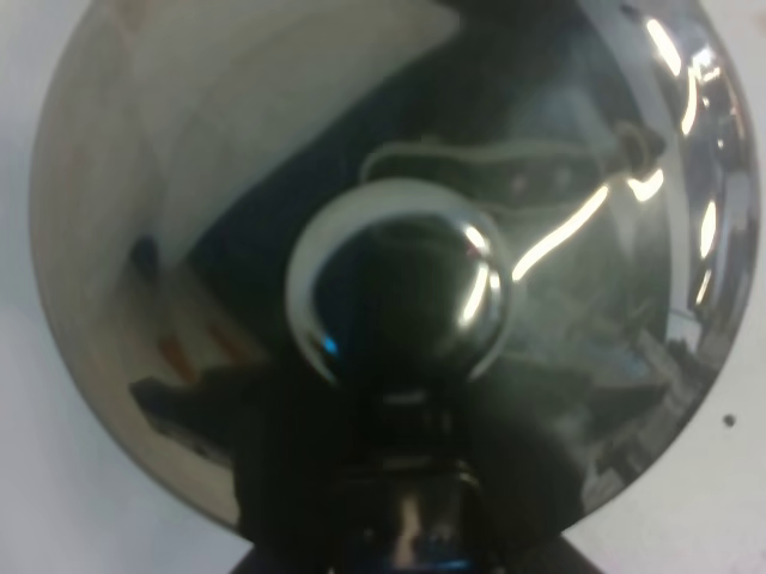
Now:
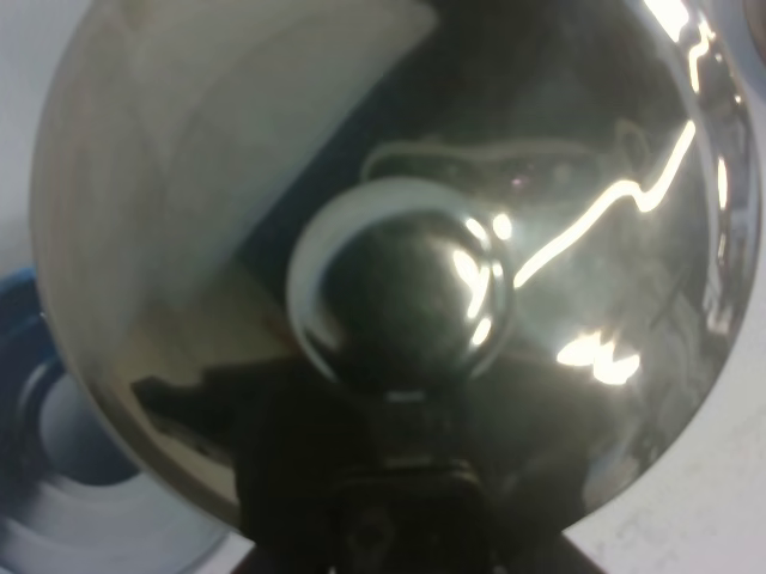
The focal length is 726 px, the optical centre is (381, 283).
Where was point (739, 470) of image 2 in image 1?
out of view
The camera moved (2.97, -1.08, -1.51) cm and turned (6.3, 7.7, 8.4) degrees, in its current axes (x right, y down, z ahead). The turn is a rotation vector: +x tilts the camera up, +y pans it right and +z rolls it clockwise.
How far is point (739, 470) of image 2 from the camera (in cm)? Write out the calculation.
Same point in image 1: out of view, so can't triangulate
Depth ≈ 24.0 cm
